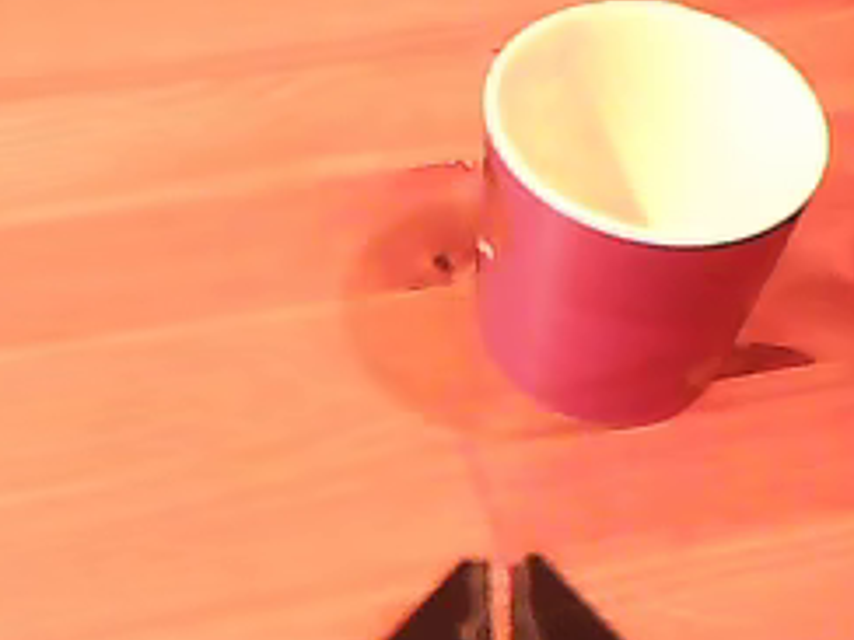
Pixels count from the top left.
**Question:** is the cup at (652, 138) over 47 mm wide
(yes/no)
**Answer:** yes

**Question:** Along whichever side is longest, how long is the cup at (652, 138)?
**Answer:** about 108 mm

**Question:** distance camera the cup at (652, 138)
**Answer:** about 428 mm

